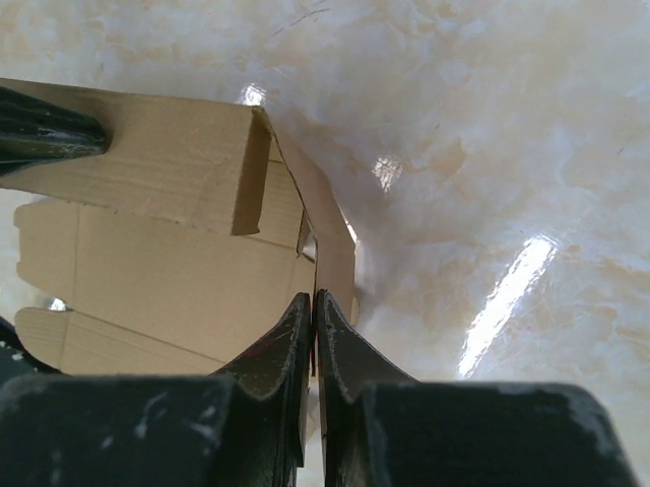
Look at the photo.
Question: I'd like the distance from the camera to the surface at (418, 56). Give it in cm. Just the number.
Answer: 20.9

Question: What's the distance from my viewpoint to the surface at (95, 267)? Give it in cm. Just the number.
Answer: 28.9

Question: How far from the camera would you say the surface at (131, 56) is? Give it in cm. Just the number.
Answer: 25.8

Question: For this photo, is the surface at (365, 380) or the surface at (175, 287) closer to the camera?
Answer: surface at (365, 380)

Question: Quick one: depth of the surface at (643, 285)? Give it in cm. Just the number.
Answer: 19.6

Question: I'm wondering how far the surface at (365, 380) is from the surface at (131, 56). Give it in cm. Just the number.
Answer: 27.2

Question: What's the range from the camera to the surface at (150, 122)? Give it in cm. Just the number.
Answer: 15.9

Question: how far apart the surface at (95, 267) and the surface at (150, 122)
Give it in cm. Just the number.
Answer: 17.5

